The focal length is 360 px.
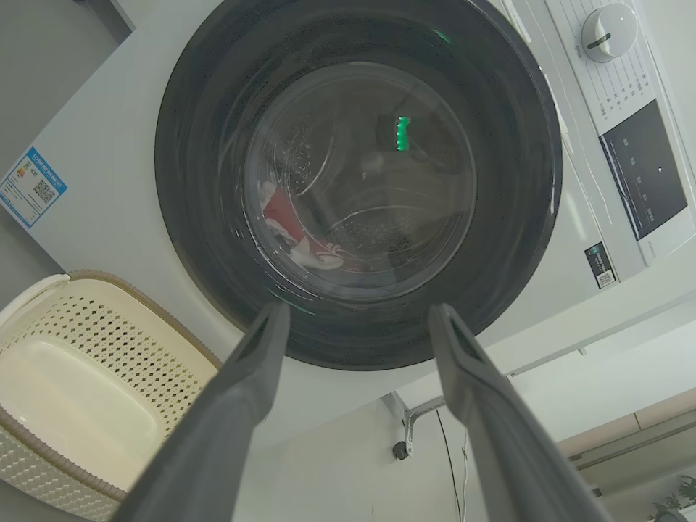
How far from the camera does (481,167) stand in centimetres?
42.6

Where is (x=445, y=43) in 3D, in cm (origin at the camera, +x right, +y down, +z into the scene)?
(10.3, -23.0, 37.6)

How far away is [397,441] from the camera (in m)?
1.32

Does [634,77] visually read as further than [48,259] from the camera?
No

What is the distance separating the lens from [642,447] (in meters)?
3.31

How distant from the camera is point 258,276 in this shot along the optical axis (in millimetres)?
489

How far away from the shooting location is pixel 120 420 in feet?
1.72

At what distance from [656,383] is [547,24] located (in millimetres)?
4160

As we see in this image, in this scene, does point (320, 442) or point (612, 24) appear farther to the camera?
point (320, 442)

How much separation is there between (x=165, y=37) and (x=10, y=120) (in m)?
0.45

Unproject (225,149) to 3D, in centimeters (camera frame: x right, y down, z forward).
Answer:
(-15.0, -13.6, 44.9)

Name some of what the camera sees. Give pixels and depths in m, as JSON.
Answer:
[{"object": "clothes", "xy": [281, 218], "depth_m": 0.529}, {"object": "door", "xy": [206, 182], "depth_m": 0.450}]

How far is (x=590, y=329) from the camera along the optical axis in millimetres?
1110

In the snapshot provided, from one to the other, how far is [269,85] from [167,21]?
13.0 cm

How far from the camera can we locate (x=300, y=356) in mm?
494

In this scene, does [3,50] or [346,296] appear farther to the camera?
[3,50]

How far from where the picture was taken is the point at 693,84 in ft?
2.79

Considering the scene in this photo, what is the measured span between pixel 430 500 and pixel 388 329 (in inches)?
46.34
